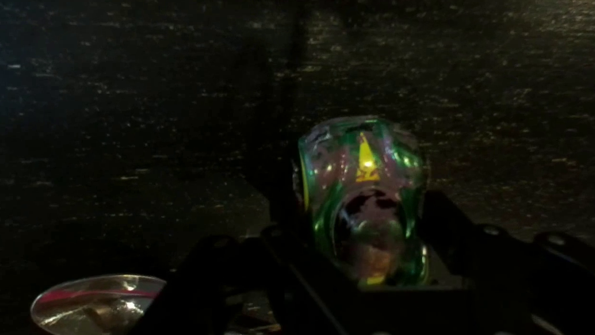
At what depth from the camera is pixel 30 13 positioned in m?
0.15

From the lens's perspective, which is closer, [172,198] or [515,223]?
[172,198]

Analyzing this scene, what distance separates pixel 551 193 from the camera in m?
0.21

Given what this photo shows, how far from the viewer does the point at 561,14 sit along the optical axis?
0.593 feet

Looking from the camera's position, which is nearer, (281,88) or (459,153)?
(281,88)

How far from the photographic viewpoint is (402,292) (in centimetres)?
9.6

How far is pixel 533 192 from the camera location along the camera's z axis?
0.672 ft

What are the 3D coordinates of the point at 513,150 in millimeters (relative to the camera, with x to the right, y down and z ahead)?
(121, -9, 196)

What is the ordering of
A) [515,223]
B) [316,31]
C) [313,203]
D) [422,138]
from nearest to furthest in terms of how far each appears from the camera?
[313,203], [316,31], [422,138], [515,223]

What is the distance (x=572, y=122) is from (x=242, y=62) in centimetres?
18.5

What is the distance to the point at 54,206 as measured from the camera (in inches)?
6.59

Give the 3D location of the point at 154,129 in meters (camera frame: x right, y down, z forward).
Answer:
(-0.067, -0.018, 0.165)

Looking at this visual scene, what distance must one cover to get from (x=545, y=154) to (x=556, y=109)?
1.01 inches

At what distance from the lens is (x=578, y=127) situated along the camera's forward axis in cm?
19.8

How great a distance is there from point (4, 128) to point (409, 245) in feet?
0.60

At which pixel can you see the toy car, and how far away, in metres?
(367, 171), 0.139 metres

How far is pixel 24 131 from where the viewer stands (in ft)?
0.52

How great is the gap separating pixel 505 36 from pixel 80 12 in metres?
0.20
